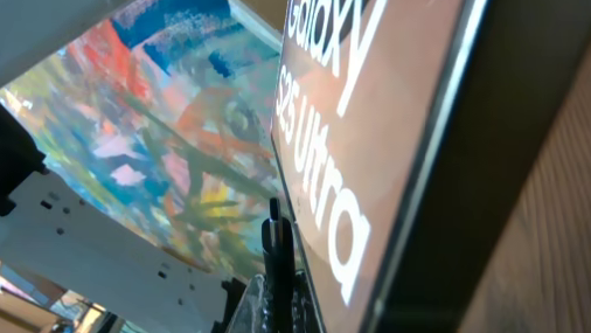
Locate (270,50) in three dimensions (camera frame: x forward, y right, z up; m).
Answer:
(0.795, -0.054, 0.243)

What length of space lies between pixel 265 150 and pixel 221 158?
154 millimetres

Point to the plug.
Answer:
(278, 248)

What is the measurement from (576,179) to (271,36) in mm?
582

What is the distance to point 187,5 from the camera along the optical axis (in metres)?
0.76

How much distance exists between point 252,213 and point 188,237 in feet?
1.29

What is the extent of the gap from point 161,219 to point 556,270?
1341 millimetres

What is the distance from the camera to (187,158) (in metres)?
1.13

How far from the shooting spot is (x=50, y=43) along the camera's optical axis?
0.19 metres

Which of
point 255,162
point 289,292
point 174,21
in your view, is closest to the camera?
point 289,292

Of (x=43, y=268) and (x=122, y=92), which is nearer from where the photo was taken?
(x=43, y=268)

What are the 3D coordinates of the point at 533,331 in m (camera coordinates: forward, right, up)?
(0.295, 0.178, -0.124)

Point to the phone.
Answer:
[404,132]

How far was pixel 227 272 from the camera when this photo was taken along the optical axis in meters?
1.63

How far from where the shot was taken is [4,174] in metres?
0.26

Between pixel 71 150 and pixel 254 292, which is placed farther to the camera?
pixel 71 150

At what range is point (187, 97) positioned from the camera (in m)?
0.95

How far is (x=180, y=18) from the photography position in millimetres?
785

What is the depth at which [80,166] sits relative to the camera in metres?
1.30
